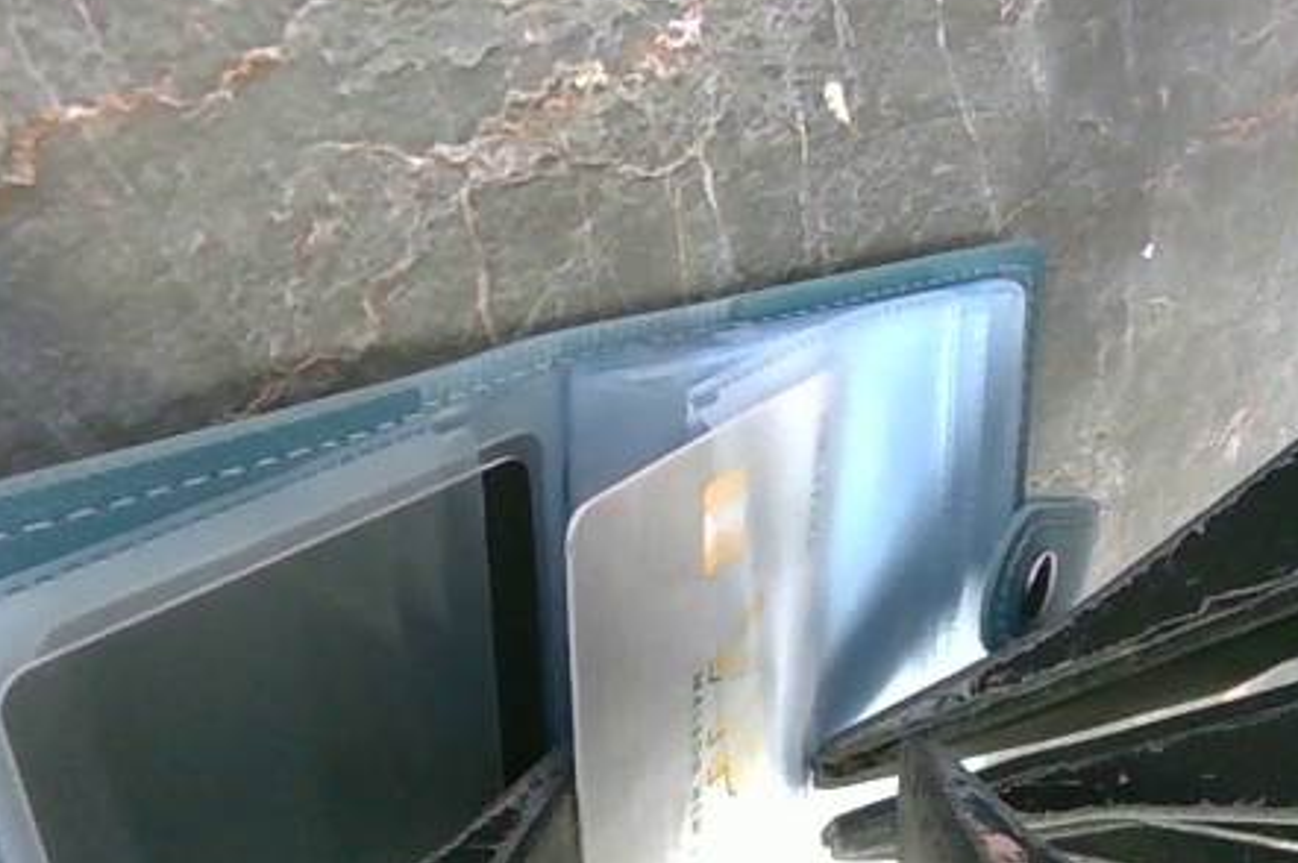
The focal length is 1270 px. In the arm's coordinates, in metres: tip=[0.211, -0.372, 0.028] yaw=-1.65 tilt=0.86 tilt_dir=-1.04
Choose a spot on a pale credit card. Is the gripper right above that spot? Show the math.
Pale credit card: at (691, 544)
Going straight down, the gripper lands at: (708, 753)
Error right in the picture ~ -0.002 m
Error up in the picture ~ 0.028 m
Picture right, in the arm's axes = (cos(yaw), sin(yaw)) = (cos(-1.65), sin(-1.65)) = (-0.079, -0.997)
Picture up, in the arm's axes = (-sin(yaw), cos(yaw)) = (0.997, -0.079)
Move = error right * picture right + error up * picture up = -0.002 * (-0.079, -0.997) + 0.028 * (0.997, -0.079) = (0.028, 0.000) m
Target = tip + move = (0.211, -0.372) + (0.028, 0.000) = (0.239, -0.372) m
Length of the move = sqrt(0.028**2 + 0.000**2) = 0.028 m
Lined up (within 0.02 m)? 0.028 >= 0.02, so no
